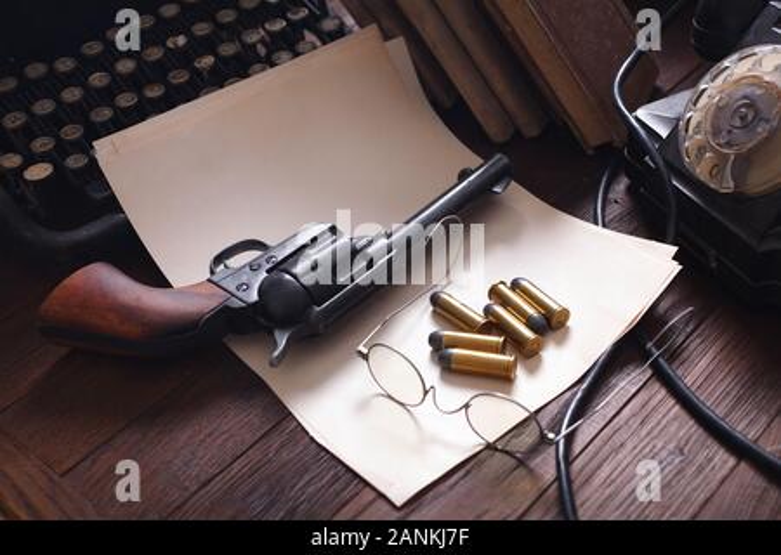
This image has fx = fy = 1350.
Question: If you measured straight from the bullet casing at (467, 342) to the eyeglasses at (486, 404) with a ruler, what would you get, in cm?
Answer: 3.6 cm

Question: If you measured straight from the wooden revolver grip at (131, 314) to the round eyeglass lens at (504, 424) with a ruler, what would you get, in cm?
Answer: 19.9 cm

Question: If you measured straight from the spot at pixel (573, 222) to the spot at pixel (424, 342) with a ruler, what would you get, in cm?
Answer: 12.2 cm

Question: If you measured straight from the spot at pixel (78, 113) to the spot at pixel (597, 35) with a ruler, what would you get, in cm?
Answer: 31.5 cm

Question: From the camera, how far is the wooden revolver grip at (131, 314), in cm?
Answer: 69.6 cm

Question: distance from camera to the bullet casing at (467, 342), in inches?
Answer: 27.6 in

